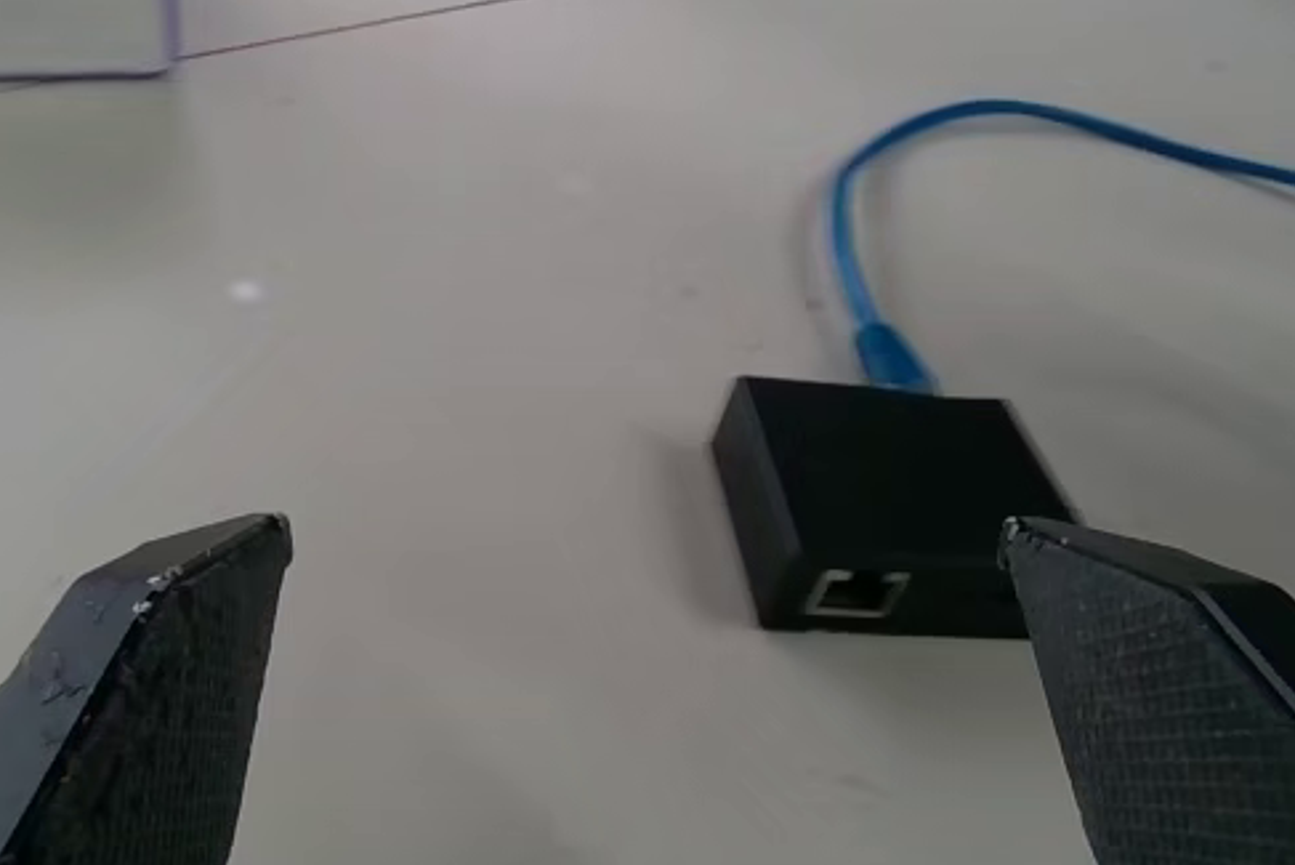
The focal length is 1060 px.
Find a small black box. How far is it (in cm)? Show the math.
Position in the image: (873, 496)
Endpoints: (727, 502), (1073, 515)
Size in pixels = sqrt((1073 - 727)^2 + (515 - 502)^2) = 346 px
Actual size: about 5.8 cm
Depth = focal length * actual size / size in pixels = 1060 * 5.8 / 346 = 17.8 cm
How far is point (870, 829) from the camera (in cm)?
13.7
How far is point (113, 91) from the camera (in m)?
0.265
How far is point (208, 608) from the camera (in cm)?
8.0
